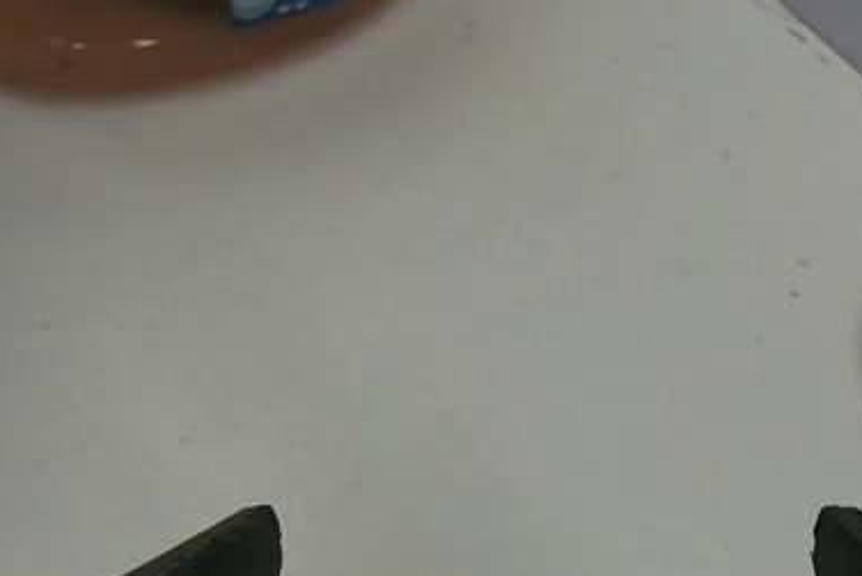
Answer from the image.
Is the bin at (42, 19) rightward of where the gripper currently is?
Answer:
no
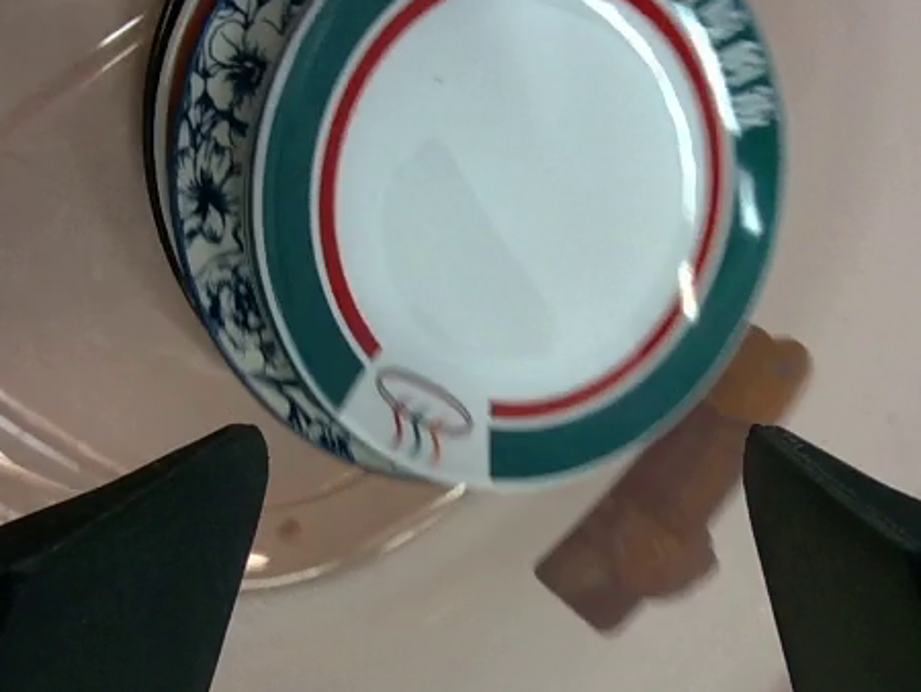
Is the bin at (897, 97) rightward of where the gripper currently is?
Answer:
yes
